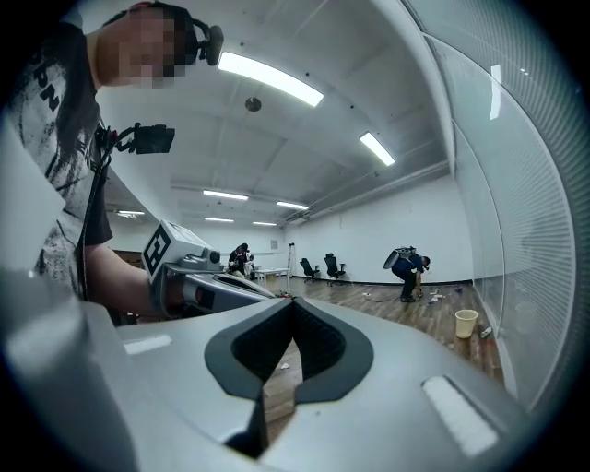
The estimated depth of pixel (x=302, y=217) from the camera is six hundred one centimetres.
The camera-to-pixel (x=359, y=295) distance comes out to three hundred thirteen centimetres.
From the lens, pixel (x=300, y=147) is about two hundred ninety-nine centimetres away.
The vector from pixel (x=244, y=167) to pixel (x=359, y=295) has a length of four hundred forty-eight centimetres.
